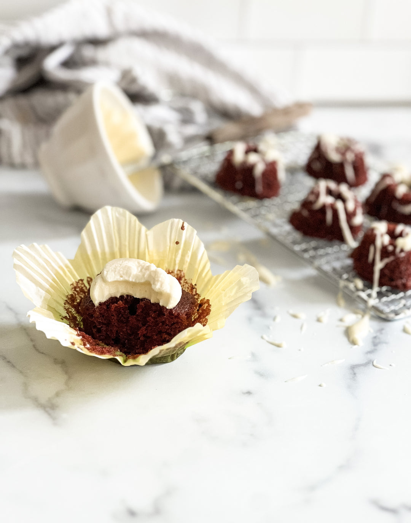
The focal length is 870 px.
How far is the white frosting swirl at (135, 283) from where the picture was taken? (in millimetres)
435 mm
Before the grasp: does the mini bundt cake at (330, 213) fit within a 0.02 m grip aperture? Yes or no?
no
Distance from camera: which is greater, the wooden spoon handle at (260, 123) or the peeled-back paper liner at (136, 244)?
the wooden spoon handle
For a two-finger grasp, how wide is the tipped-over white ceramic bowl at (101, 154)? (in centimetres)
8.3 cm
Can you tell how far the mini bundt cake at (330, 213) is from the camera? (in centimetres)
54.4 cm
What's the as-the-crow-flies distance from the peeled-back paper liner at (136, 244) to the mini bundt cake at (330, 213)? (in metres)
0.137 m
